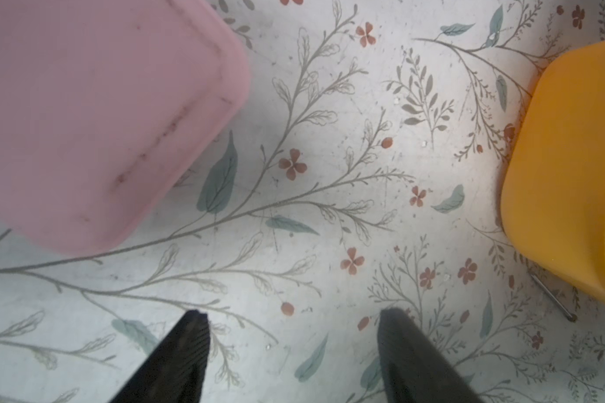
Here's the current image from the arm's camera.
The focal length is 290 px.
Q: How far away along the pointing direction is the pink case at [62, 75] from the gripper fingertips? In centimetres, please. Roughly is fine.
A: 2 centimetres
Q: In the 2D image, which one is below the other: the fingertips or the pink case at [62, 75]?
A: the fingertips
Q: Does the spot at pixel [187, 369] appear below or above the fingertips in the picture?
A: below
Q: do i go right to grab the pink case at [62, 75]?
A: no
